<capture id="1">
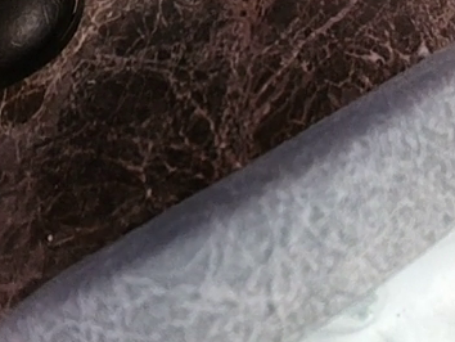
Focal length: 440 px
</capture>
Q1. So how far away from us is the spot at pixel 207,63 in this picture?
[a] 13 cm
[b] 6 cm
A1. a

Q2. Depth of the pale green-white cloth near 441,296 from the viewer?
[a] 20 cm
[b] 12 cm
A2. b

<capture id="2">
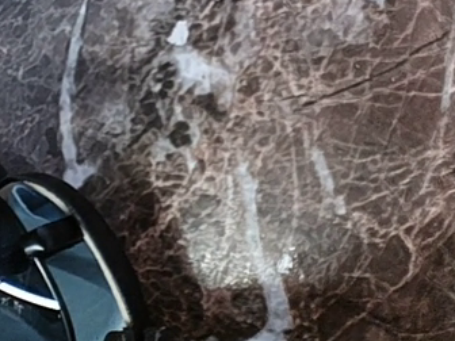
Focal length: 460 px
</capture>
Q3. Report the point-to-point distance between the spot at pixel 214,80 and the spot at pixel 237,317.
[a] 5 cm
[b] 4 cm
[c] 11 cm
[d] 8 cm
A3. a

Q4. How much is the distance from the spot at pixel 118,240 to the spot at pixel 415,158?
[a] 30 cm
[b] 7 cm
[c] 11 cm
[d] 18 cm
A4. b

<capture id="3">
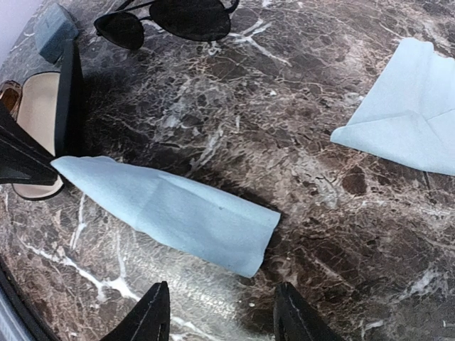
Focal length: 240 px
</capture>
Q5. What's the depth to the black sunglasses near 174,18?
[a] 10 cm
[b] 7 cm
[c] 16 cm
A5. c

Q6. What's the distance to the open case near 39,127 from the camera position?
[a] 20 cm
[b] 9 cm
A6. a

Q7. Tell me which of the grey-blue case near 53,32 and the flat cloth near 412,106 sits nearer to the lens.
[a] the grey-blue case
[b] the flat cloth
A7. b

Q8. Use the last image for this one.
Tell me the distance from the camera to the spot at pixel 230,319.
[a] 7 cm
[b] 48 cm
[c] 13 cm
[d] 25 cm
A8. c

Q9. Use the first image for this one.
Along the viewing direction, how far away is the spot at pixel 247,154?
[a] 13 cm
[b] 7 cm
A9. a

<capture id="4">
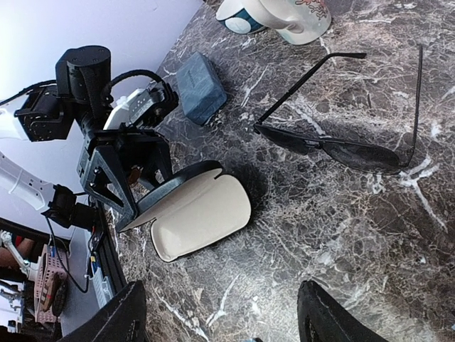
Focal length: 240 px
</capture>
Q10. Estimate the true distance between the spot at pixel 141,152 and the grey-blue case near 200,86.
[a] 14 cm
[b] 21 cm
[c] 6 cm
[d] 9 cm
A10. a

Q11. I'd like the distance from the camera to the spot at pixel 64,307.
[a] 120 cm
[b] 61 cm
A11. b

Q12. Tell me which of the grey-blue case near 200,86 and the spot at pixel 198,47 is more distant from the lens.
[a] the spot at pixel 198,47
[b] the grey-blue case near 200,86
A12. a

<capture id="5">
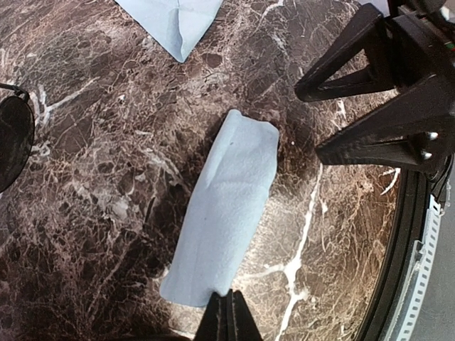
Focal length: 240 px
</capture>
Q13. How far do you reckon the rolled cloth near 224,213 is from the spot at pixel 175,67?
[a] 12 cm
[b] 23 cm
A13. a

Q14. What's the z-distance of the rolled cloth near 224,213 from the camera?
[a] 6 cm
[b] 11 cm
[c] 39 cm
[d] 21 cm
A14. b

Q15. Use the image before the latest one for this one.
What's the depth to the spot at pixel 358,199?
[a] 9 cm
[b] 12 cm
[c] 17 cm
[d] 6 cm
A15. c

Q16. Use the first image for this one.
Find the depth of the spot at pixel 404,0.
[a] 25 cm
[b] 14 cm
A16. b

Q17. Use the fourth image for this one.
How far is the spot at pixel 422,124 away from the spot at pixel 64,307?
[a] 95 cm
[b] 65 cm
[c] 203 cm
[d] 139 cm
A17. a

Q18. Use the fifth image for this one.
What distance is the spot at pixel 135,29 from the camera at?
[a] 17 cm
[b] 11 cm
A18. a

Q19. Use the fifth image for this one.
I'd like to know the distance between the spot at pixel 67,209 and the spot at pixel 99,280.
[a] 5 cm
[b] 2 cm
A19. a

